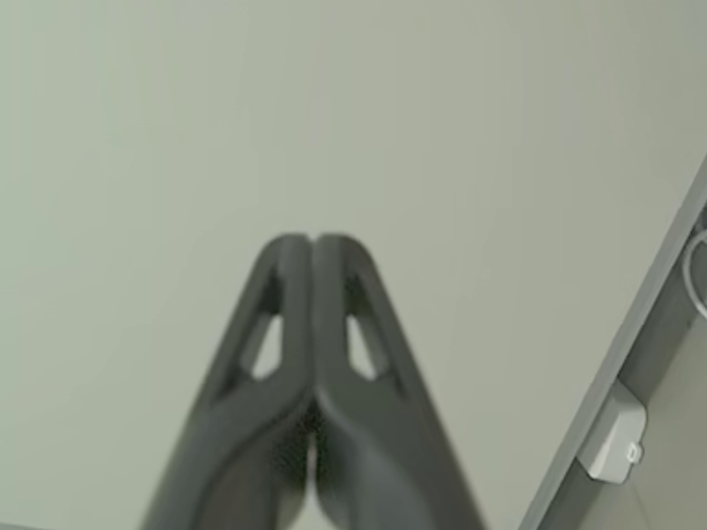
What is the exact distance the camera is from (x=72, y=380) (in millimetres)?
860

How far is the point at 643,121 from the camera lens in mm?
765

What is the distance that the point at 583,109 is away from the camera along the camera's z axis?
29.60 inches

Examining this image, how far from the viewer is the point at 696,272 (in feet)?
2.996

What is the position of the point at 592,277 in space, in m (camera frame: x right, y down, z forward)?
(0.221, 0.011, 0.846)

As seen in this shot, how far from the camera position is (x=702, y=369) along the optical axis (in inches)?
34.44

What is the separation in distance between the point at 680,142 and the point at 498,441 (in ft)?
1.183

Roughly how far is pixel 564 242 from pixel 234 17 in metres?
0.359

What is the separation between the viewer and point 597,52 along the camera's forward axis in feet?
2.380

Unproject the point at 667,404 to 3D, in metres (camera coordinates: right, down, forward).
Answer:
(0.315, 0.140, 0.924)

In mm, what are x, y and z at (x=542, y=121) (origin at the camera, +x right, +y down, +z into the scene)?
(158, -121, 756)

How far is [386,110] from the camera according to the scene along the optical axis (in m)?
0.738

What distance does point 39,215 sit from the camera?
2.498 feet

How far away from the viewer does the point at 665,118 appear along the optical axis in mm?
765

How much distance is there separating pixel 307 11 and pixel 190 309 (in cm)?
29.9

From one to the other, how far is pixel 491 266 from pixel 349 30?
263 mm

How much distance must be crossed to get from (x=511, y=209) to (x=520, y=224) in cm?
1.9

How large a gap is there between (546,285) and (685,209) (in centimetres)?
14.1
